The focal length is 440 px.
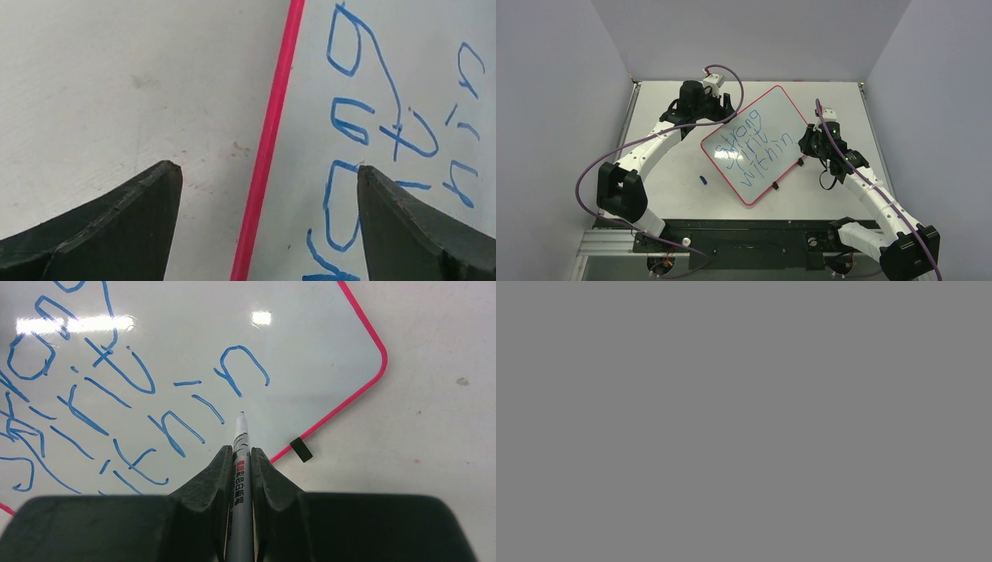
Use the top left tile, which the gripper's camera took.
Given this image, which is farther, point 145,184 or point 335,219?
point 335,219

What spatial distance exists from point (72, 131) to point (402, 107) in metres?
0.248

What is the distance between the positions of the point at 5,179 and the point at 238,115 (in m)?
0.182

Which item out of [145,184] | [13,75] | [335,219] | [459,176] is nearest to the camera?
[145,184]

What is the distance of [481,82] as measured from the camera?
34.8 centimetres

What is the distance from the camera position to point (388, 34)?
0.254 meters

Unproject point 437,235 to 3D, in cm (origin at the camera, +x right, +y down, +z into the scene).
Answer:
(3.7, 1.8, 8.2)

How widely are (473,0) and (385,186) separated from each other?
30.0 centimetres

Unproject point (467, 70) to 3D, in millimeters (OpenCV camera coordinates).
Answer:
(175, -55, 330)

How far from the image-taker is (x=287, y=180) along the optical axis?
0.197m

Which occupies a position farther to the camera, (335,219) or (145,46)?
(145,46)

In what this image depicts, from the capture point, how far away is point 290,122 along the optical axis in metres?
0.198

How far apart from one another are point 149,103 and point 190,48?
0.060 m

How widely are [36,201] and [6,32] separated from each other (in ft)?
0.443

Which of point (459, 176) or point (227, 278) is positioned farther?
point (227, 278)

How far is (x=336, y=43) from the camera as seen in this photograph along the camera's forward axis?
22.2 centimetres

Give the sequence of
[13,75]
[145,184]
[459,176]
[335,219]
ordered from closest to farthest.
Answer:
1. [145,184]
2. [335,219]
3. [459,176]
4. [13,75]

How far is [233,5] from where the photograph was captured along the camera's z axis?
391mm

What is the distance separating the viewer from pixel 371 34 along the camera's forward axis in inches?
9.53

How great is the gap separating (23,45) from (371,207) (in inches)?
12.92

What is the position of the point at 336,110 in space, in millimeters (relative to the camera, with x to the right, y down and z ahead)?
(46, -16, 221)

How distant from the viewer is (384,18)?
252 mm

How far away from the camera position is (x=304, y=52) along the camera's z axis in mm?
205
